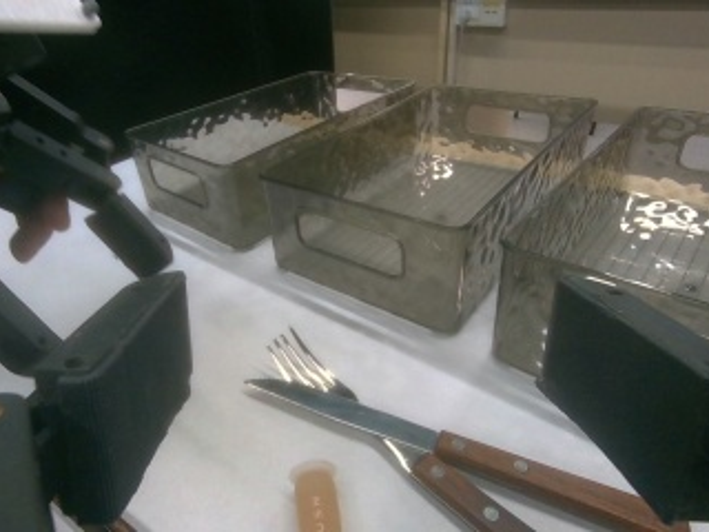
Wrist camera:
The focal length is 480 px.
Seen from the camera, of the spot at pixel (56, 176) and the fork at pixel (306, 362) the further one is the fork at pixel (306, 362).
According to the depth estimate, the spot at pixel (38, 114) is 21 cm from the camera.
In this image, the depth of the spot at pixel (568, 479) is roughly 21 cm.
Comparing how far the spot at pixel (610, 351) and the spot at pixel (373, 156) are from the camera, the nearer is the spot at pixel (610, 351).
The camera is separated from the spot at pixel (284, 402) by 26 cm.
